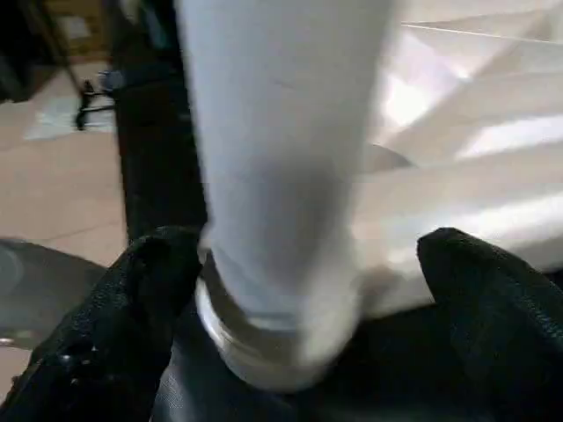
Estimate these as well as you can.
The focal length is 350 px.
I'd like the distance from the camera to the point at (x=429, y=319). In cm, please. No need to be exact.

About 15 centimetres.

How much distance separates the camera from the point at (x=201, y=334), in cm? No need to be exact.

Maybe 14 centimetres.

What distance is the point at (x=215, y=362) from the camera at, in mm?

The point at (x=215, y=362) sits about 135 millimetres away.

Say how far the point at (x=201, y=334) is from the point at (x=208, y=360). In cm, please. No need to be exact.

About 1 centimetre.

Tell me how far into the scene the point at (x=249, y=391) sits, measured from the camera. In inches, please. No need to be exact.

That's 5 inches.

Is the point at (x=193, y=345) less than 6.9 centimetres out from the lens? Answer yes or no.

no

